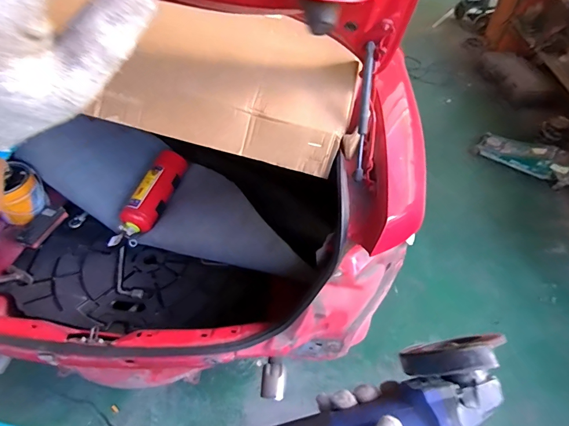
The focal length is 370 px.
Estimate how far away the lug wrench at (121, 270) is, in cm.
119.1
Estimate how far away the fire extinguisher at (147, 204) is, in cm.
125.0
